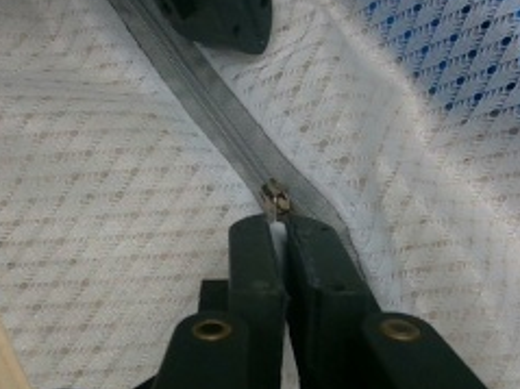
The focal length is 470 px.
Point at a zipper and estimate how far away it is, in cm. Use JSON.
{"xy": [223, 118], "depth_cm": 13.1}
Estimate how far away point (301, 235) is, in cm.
8.6
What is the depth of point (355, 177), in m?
0.126
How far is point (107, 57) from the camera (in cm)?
13.6
